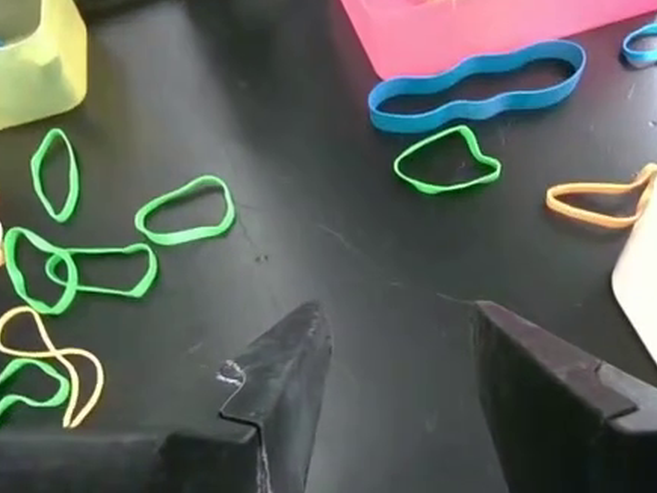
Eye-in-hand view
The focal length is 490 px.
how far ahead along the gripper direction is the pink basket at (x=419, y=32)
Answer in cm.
25.1 cm

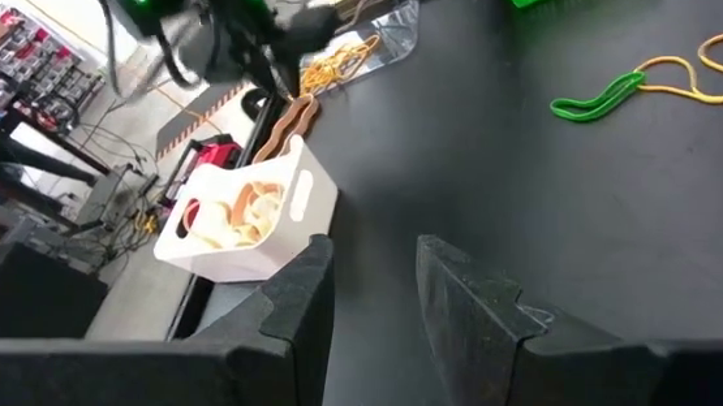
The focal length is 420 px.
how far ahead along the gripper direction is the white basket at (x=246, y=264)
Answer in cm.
28.5 cm

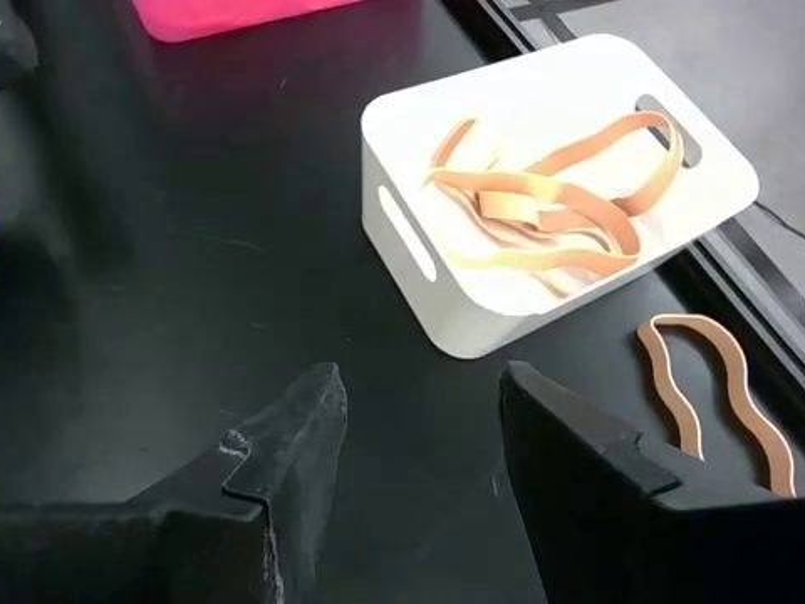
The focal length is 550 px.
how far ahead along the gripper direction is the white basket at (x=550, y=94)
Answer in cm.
27.0 cm

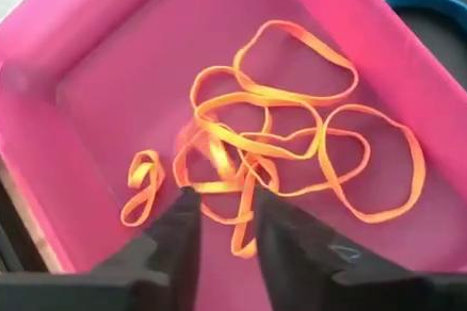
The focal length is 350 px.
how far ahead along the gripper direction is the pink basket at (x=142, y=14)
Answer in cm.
15.1 cm

